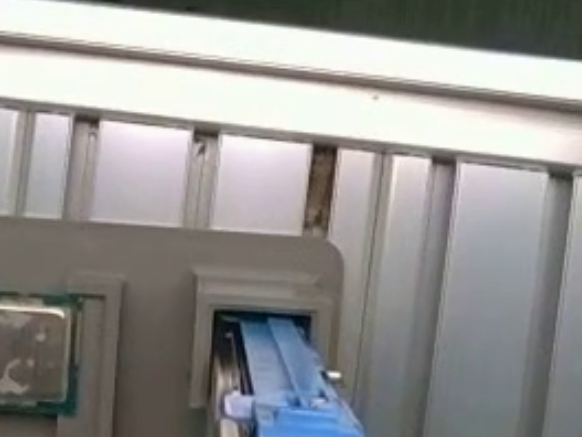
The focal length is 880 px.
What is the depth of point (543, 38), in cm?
111.4
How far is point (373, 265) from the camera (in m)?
0.291
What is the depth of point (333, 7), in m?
1.110
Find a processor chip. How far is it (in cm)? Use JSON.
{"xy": [16, 365], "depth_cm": 27.0}
